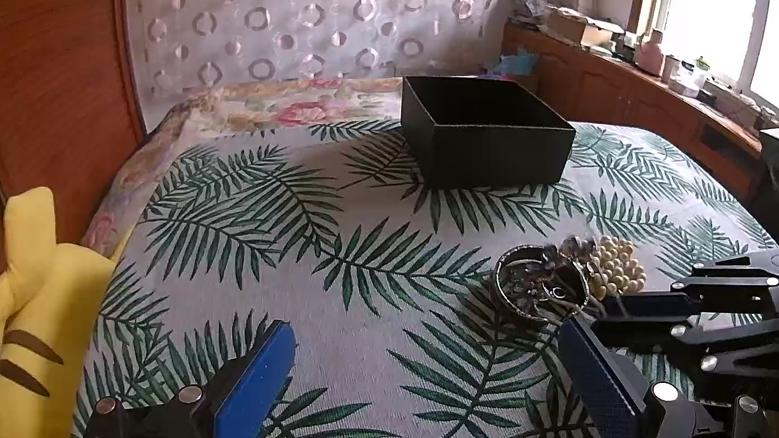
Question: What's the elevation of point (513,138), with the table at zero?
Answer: It's 0.047 metres up.

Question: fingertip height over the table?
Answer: The tips are 0.045 metres up.

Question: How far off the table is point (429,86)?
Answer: It's 0.048 metres up.

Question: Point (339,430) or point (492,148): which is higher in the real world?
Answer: Point (492,148) is higher.

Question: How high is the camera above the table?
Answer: It's 0.156 metres up.

